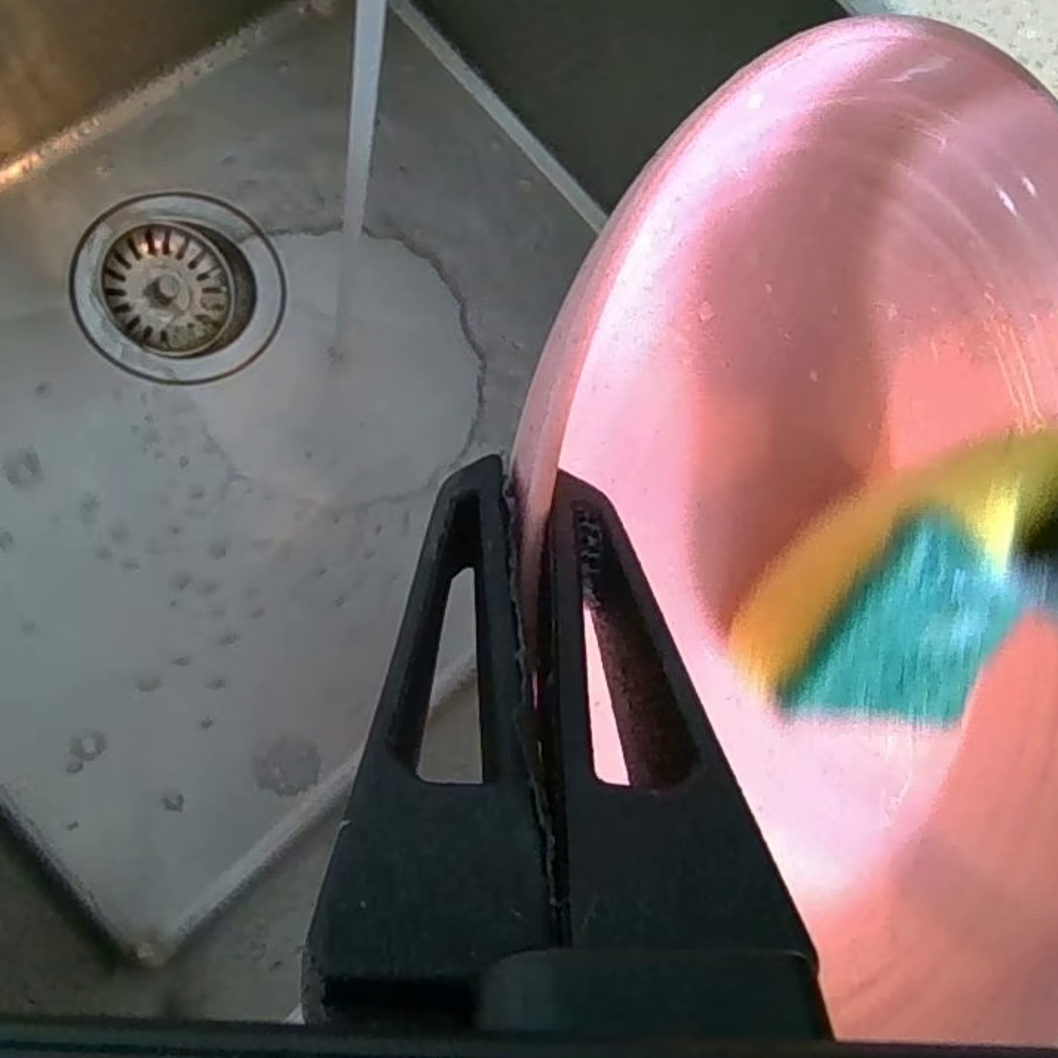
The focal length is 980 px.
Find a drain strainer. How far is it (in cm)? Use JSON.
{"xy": [174, 261], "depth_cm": 55.2}
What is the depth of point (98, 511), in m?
0.51
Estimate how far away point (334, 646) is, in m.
0.51
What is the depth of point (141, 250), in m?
0.55
